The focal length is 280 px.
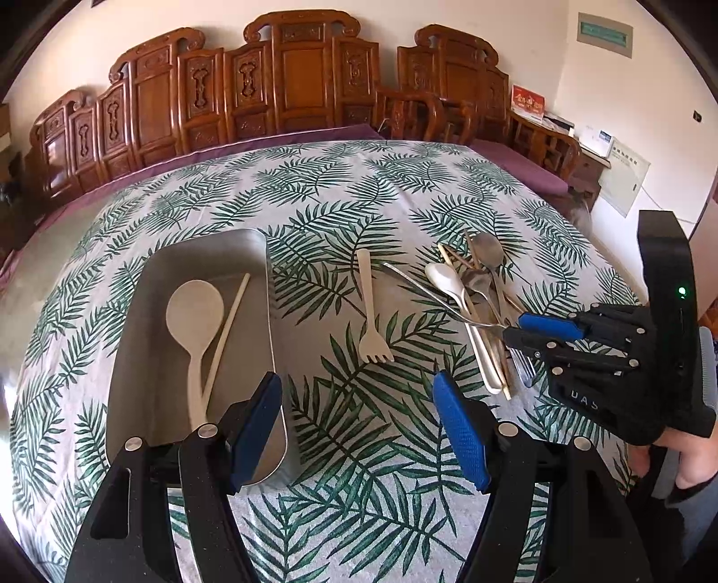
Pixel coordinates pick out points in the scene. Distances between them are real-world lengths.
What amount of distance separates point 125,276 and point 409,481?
0.37 meters

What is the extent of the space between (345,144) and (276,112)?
0.68 m

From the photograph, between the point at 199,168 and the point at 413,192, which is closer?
the point at 413,192

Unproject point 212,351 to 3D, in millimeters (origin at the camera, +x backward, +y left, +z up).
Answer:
(-202, 120, -38)

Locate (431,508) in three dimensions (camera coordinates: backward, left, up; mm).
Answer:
(-137, -47, -130)

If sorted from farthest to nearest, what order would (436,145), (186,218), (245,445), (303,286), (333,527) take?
1. (436,145)
2. (186,218)
3. (303,286)
4. (333,527)
5. (245,445)

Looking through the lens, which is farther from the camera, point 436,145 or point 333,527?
point 436,145

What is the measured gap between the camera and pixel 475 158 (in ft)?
1.90

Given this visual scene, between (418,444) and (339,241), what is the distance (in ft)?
0.74

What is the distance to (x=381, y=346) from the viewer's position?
217 mm

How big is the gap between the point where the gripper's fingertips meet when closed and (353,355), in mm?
81

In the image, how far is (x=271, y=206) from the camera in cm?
35.5

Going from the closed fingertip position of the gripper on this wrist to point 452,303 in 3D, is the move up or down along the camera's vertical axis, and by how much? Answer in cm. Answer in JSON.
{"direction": "up", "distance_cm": 3.7}

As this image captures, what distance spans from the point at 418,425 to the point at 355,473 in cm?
5.5

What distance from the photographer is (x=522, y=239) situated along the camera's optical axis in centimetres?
34.4

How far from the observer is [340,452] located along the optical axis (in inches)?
6.39

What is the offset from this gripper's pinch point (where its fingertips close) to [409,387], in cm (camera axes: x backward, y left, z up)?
(-6.5, -3.8, -2.6)

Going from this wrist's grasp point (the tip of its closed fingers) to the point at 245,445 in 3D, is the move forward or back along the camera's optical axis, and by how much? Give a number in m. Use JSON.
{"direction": "back", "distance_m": 0.058}

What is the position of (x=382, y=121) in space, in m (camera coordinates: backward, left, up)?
(-1.002, -0.102, 0.795)

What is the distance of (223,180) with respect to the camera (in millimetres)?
421

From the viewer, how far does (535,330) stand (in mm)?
191

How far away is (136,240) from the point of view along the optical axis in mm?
305

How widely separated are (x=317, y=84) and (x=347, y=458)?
1.31 meters

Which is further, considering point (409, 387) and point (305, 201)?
point (305, 201)

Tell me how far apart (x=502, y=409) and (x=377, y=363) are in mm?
108

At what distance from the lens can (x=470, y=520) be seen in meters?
0.13

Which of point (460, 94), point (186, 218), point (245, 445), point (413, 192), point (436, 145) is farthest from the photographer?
point (460, 94)
